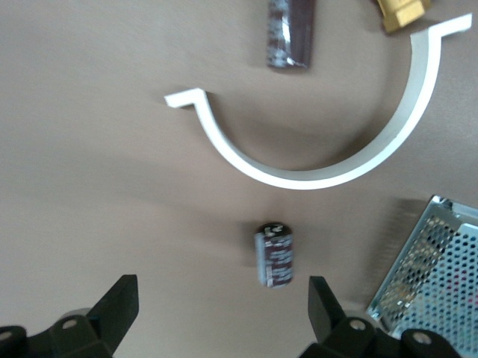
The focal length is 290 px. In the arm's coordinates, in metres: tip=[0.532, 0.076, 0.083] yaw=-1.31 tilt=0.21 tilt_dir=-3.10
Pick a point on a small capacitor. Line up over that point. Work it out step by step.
Small capacitor: at (275, 256)
Spot straight below the gripper: (234, 222)
Error right in the picture: about 0.035 m
Error up in the picture: about -0.017 m
Picture right, in the arm's axes = (cos(yaw), sin(yaw)) = (cos(-1.31), sin(-1.31)) = (0.258, -0.966)
Picture up, in the arm's axes = (-sin(yaw), cos(yaw)) = (0.966, 0.258)
Move = error right * picture right + error up * picture up = 0.035 * (0.258, -0.966) + (-0.017) * (0.966, 0.258) = (-0.007, -0.038) m
Target = tip + move = (0.532, 0.076) + (-0.007, -0.038) = (0.525, 0.038) m
Length of the move = sqrt((-0.007)^2 + (-0.038)^2) = 0.039 m
Lined up already (within 0.02 m)? 0.039 >= 0.02, so no
